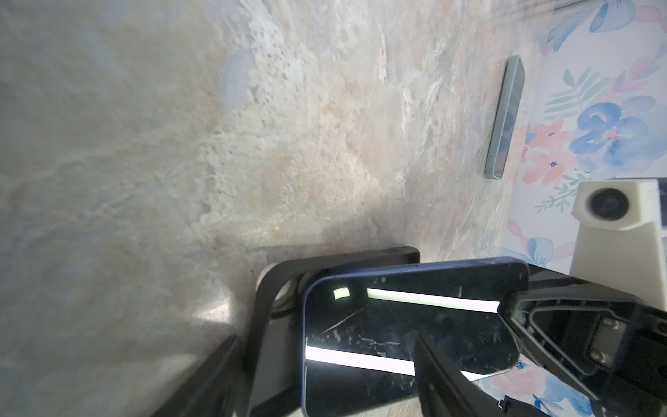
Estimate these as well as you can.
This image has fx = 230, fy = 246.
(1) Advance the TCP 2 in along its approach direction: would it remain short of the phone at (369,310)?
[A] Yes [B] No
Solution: B
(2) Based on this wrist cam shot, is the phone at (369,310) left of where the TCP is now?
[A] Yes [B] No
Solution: B
